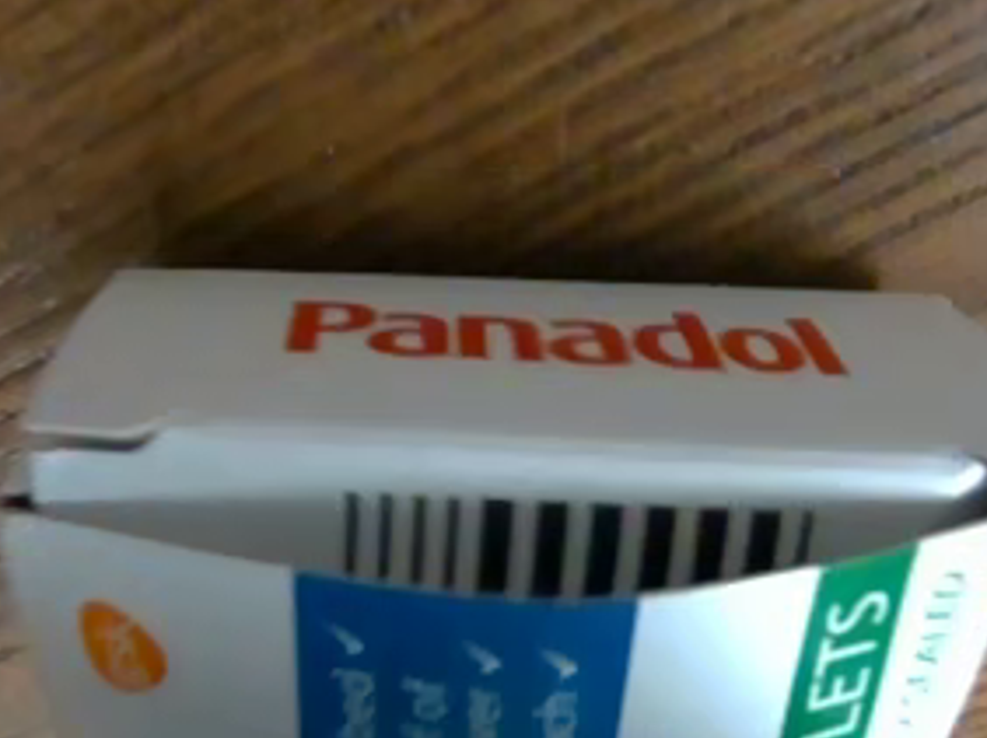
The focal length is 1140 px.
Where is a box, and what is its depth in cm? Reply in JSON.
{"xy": [523, 568], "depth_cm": 5.5}
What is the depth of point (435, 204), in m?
0.072
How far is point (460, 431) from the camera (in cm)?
5.4
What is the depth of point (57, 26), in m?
0.065
